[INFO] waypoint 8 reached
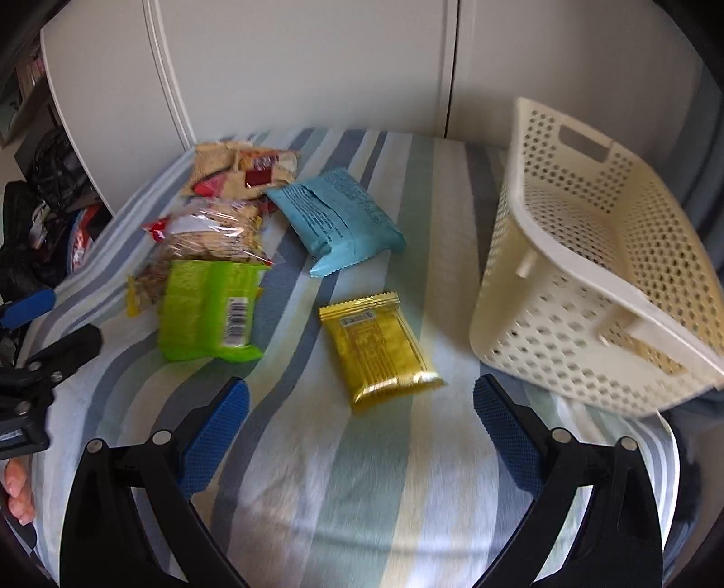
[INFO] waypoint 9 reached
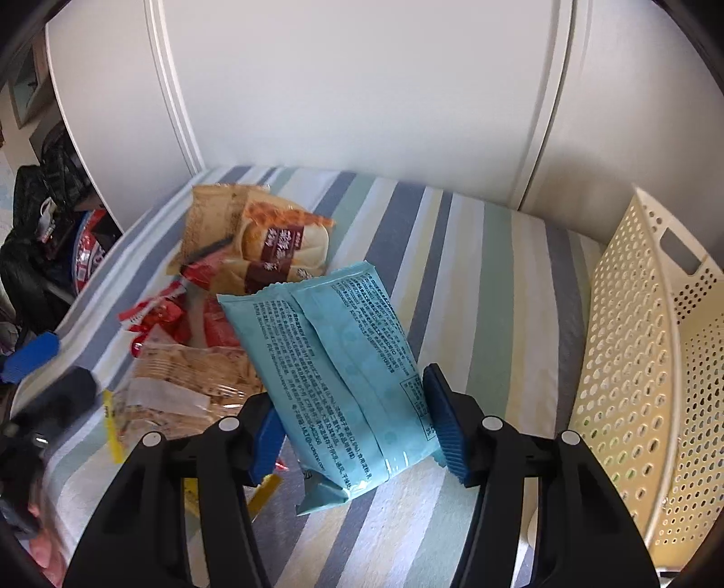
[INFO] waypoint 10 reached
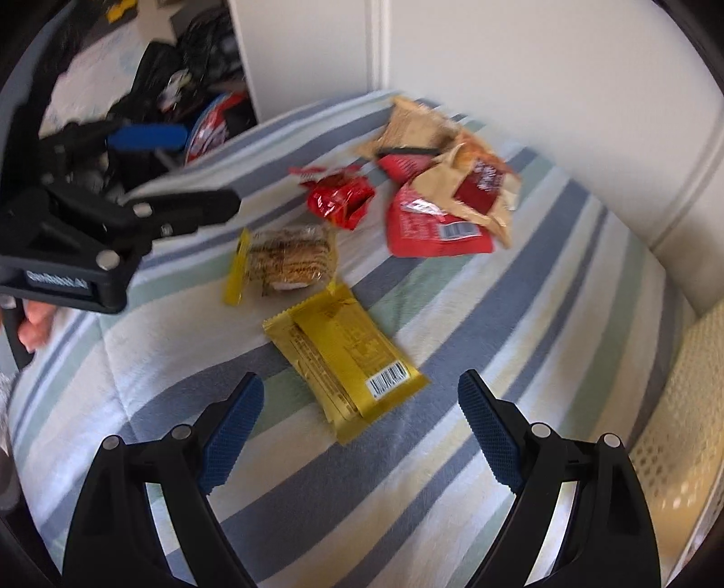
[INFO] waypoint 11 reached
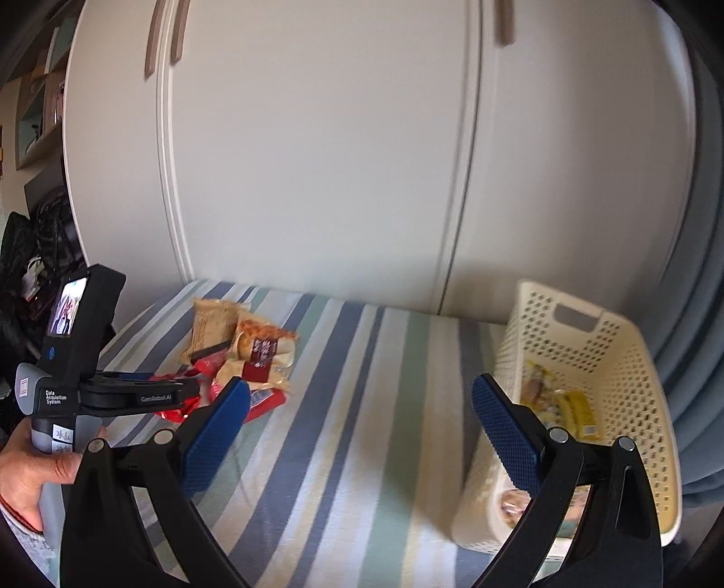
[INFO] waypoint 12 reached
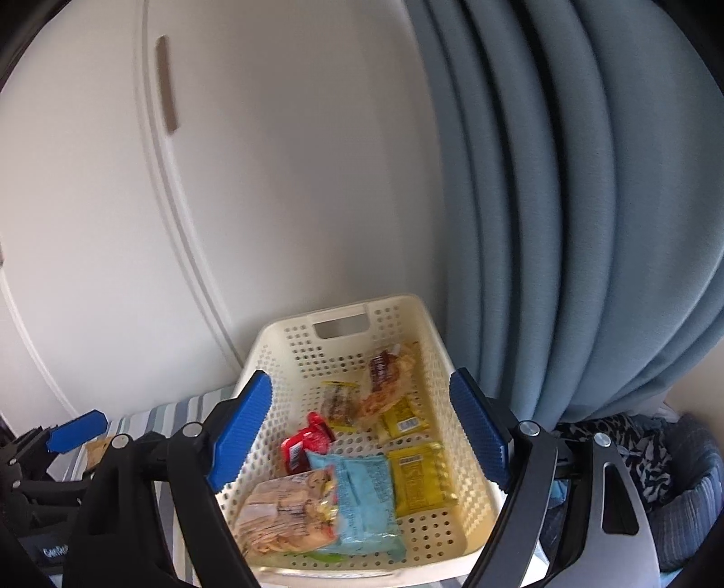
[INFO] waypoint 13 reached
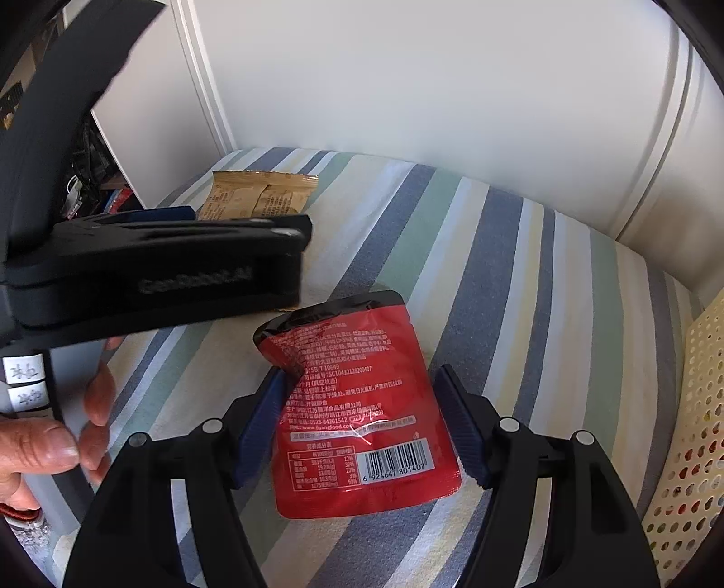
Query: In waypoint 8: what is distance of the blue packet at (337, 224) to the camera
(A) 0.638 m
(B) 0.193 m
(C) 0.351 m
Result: (B)
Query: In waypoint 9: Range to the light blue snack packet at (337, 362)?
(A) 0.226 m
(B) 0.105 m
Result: (B)
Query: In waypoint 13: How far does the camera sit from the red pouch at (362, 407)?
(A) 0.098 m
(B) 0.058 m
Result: (A)
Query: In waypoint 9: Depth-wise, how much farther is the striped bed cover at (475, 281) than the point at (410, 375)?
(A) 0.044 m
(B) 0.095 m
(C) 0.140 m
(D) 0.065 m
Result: (B)
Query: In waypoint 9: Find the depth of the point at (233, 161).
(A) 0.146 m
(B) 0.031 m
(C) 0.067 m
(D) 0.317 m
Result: (D)
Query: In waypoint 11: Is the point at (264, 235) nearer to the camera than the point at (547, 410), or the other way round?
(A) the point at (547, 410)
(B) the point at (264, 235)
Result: (A)
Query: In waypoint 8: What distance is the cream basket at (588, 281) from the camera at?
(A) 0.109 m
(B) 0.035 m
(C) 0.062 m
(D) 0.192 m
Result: (C)
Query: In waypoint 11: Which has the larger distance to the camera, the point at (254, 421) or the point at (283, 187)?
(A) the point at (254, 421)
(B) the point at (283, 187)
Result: (B)
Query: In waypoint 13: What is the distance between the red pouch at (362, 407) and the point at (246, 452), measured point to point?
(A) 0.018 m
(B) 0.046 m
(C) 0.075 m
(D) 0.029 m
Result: (B)
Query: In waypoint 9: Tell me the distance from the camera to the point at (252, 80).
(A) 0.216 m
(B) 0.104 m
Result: (A)
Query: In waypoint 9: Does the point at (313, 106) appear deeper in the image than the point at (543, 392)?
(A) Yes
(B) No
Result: (A)
